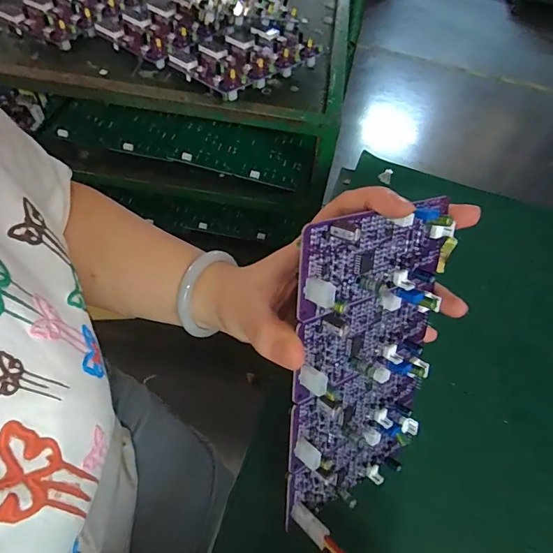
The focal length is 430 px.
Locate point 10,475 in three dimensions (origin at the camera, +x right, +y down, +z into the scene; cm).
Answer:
(-11.7, 8.7, 19.1)

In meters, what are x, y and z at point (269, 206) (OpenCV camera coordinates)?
(-0.011, -0.103, 0.636)

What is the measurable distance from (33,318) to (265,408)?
92.6cm

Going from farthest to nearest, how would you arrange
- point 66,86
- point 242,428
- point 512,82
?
point 512,82 → point 242,428 → point 66,86

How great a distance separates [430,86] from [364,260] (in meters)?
2.564

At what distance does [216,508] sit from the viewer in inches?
17.31

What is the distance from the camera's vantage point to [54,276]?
0.245m

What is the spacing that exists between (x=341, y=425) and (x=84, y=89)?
504mm

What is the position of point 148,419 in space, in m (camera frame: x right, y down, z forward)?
(-0.141, 0.157, 0.477)

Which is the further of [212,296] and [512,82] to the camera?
[512,82]

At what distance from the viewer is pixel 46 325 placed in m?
0.220

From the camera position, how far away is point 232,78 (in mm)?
537

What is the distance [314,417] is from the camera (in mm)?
237

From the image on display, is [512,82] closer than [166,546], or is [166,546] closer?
[166,546]

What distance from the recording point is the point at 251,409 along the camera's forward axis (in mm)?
1081

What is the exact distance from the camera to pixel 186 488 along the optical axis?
1.454 ft

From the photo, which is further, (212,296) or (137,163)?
(137,163)

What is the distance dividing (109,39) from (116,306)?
1.354 feet

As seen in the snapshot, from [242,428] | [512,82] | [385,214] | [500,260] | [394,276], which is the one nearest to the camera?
[385,214]

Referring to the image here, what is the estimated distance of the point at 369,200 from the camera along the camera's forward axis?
213mm

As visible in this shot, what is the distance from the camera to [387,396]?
0.922ft

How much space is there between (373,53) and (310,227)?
2.644 metres

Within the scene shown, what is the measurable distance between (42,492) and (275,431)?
0.905m
